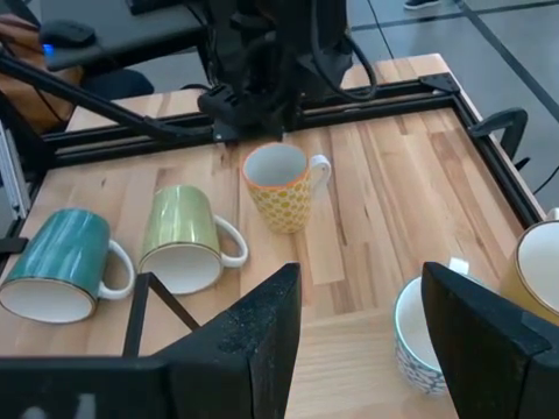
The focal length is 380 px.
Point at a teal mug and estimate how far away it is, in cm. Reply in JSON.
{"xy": [51, 289], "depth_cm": 42.5}
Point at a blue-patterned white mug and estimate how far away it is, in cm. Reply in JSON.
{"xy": [419, 368], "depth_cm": 29.2}
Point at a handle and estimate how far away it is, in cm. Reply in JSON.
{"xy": [112, 295], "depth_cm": 47.0}
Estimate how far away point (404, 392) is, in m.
0.359
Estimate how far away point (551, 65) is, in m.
2.313
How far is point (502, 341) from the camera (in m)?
0.066
